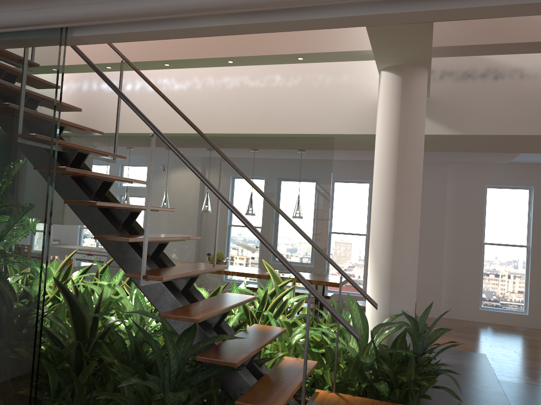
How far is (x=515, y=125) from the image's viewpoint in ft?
11.9

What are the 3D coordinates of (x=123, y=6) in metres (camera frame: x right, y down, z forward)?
(-0.59, -0.80, 1.89)

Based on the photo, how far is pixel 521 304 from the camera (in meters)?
7.83

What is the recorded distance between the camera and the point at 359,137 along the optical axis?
13.6ft

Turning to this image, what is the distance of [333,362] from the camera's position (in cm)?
292

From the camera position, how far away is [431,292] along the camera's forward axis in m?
8.08

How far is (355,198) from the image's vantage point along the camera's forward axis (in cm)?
882

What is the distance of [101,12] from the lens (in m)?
1.93

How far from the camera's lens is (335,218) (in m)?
8.91

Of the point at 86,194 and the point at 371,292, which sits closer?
the point at 86,194

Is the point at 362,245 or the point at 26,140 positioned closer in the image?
the point at 26,140

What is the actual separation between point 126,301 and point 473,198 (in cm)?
651

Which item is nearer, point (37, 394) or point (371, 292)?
point (37, 394)

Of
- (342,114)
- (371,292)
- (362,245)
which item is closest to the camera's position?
(371,292)

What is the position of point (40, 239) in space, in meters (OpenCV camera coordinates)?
(-1.02, 0.17, 2.08)

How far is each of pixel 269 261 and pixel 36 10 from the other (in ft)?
9.41

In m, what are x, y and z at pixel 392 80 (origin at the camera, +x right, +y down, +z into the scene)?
(0.82, -0.82, 3.14)

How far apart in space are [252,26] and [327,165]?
7.89ft

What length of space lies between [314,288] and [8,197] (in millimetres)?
1451

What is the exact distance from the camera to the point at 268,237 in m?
4.35

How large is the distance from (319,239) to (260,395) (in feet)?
7.27

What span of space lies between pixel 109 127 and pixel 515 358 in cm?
543

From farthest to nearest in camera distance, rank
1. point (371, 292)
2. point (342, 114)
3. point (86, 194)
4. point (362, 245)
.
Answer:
point (362, 245) > point (342, 114) > point (371, 292) > point (86, 194)
